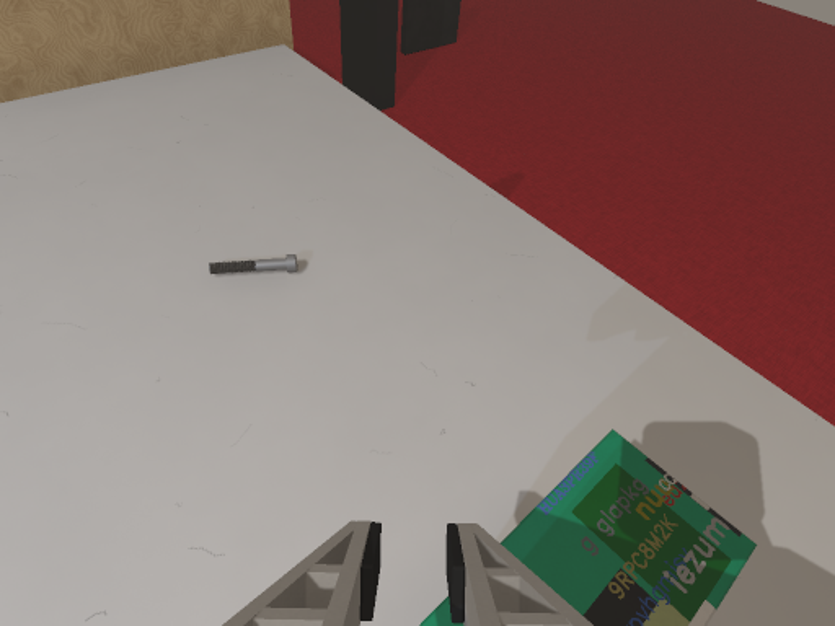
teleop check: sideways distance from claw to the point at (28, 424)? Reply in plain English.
Estimate: 19.7 cm to the left.
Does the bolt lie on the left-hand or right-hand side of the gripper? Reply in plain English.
Left, judging by the image.
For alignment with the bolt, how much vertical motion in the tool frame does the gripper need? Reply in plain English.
About 8.5 cm up.
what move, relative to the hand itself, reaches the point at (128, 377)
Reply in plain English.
Estimate: 15.9 cm to the left, 1.8 cm up and 17.2 cm forward.
